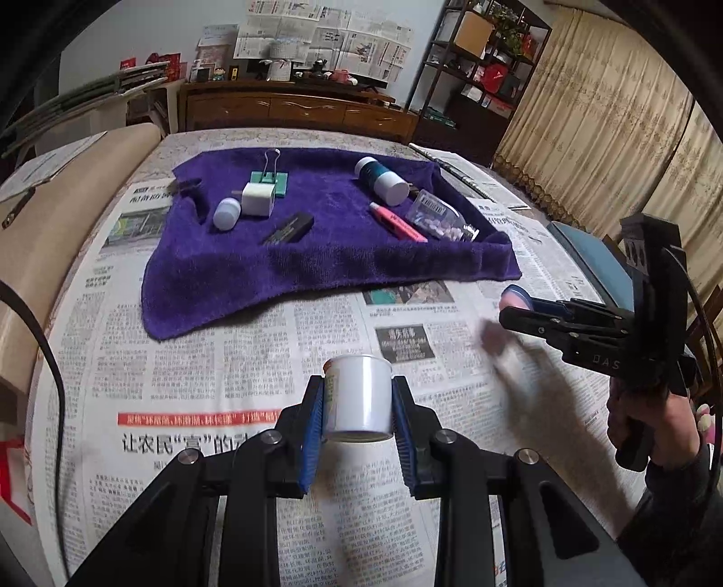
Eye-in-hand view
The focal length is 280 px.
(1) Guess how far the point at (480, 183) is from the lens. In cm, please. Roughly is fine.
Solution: It's 53 centimeters away.
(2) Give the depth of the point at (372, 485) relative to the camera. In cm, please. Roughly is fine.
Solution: It's roughly 14 centimeters from the lens.
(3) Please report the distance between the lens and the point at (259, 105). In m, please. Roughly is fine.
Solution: 1.45 meters, roughly.
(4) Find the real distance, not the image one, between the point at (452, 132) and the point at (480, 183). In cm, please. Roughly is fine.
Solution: Around 215 centimeters.
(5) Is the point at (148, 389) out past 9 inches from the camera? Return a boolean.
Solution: false
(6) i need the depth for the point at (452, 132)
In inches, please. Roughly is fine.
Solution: Looks like 81 inches.
